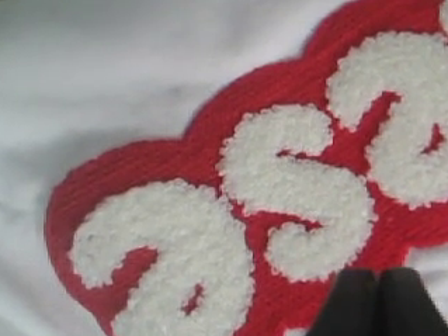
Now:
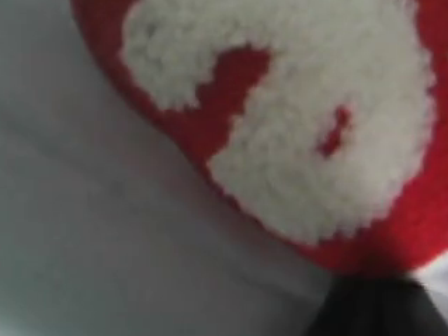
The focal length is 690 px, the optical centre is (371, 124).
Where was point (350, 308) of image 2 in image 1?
on the gripper
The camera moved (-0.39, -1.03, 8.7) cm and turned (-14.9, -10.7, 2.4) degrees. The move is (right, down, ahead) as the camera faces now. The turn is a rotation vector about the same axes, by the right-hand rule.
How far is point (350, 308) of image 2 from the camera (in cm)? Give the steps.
In image 1: it moves with the camera, so can't triangulate
Depth by eye: about 9.9 cm
